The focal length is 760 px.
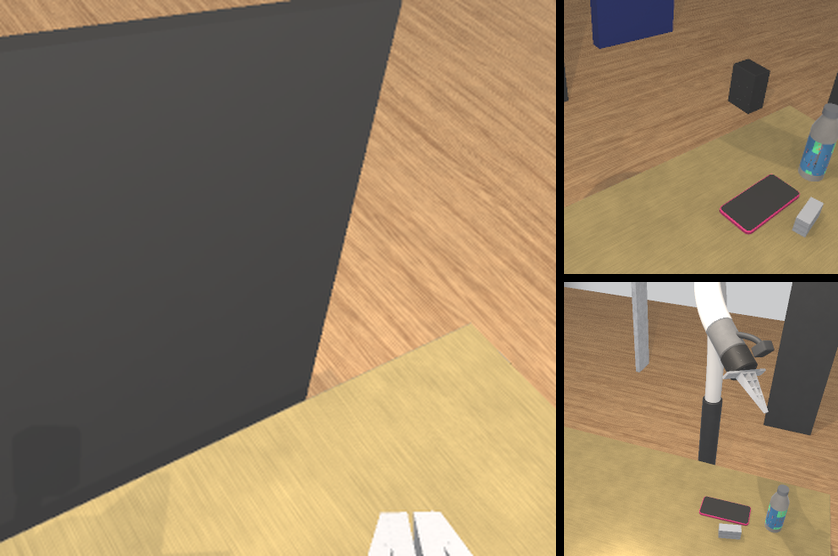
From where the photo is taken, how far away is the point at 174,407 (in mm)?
913

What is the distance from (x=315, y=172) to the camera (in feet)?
2.517

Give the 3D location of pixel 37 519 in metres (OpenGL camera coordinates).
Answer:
(-0.276, -0.280, -0.912)

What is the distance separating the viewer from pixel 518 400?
64.8 cm

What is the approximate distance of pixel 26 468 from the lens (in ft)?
2.736

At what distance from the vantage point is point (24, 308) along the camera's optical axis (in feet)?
2.227

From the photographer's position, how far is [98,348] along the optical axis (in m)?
0.767

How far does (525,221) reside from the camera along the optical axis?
2.177m

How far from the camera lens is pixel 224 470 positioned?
0.569 m

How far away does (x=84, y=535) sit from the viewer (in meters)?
0.524

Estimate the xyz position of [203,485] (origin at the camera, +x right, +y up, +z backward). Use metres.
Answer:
(-0.053, -0.150, -0.559)
